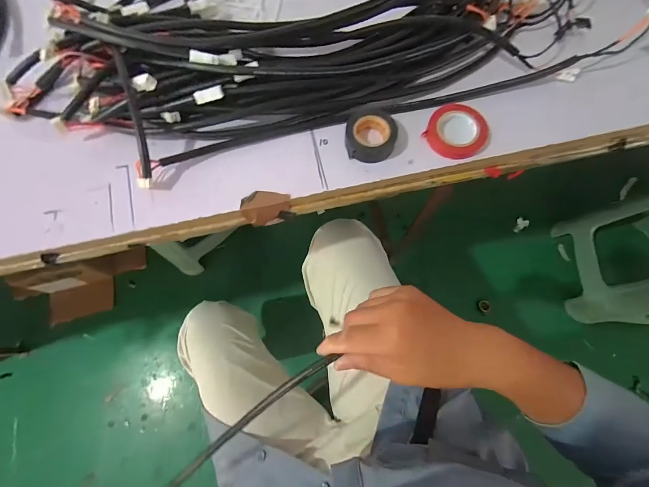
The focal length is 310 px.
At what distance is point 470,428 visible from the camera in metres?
0.40

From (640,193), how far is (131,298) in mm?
1795

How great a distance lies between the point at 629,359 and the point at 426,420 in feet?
4.38

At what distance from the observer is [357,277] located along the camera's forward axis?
0.49 m

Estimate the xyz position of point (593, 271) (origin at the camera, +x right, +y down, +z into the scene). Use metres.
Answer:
(0.819, 0.084, 0.954)

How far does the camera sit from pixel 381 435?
0.40 metres

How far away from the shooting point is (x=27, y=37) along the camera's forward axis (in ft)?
1.28

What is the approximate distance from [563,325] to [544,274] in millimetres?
184

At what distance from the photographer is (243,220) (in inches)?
12.69

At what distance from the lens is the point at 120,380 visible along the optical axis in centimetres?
98.2

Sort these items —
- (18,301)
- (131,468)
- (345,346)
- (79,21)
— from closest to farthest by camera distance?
(345,346)
(79,21)
(131,468)
(18,301)

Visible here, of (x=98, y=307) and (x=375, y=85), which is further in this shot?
(x=98, y=307)

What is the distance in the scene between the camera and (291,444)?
432 mm

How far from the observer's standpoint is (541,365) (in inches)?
10.29

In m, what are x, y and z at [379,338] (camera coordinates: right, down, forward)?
(0.044, 0.075, 0.248)

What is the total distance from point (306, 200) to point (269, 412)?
32.9 cm

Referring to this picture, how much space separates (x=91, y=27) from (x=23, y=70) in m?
0.11

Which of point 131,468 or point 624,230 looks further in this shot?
point 624,230

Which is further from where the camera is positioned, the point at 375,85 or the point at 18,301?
the point at 18,301

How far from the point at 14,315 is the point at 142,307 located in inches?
18.29

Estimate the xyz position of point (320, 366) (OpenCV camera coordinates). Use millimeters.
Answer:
(-3, 108, 274)

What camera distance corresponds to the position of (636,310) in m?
0.89

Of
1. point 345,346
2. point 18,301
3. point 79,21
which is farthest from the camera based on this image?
point 18,301
